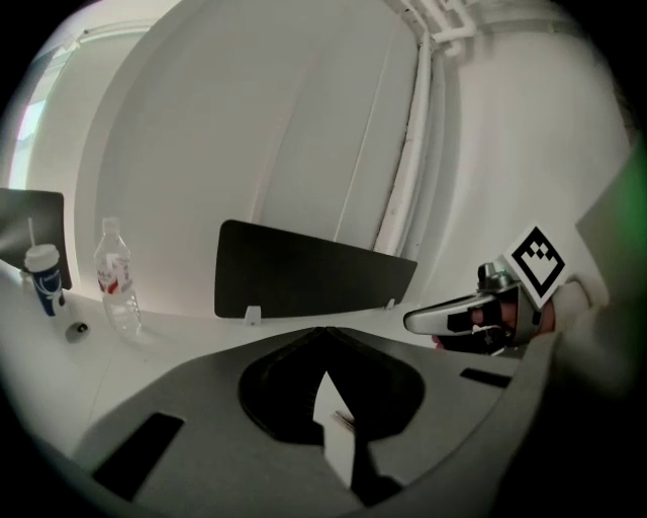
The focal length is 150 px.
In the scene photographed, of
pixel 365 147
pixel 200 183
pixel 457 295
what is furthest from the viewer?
pixel 457 295

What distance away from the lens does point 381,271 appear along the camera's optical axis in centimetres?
56.2

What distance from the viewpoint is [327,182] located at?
18.77 inches

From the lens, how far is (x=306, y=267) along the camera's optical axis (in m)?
0.39

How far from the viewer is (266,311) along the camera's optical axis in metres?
0.38

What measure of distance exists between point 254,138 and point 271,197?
0.559 feet

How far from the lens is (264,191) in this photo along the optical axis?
38.5 cm

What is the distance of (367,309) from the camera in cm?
60.6

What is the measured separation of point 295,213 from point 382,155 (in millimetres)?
469

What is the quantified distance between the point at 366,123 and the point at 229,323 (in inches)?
32.01

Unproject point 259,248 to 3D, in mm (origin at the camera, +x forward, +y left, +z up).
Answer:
(314, 141, 18)

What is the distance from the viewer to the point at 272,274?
0.35 m

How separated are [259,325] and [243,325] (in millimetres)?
42

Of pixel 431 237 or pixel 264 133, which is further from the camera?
pixel 431 237

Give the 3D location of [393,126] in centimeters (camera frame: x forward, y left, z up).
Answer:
(54.8, -32.2, 60.6)

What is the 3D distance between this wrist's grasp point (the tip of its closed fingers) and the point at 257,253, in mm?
263

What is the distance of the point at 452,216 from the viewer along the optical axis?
0.80 meters

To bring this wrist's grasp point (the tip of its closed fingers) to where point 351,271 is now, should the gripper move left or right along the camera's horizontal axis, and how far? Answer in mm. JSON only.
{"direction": "right", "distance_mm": 77}

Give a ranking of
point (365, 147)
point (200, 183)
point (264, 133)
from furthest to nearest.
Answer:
point (365, 147) → point (264, 133) → point (200, 183)

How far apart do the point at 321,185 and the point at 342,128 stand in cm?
22.4

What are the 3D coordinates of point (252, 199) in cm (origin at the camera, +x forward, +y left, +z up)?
(37.3, 19.4, 15.3)

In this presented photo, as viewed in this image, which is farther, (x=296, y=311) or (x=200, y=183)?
(x=296, y=311)

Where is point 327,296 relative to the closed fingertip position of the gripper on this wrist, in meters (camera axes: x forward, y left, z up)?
(0.355, 0.001, -0.072)

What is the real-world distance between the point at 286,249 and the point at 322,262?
110 mm

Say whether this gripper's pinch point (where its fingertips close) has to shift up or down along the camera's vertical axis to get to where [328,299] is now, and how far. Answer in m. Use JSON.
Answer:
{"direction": "down", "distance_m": 0.084}

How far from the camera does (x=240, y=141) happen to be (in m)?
0.30

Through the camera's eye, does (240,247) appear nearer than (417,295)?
Yes
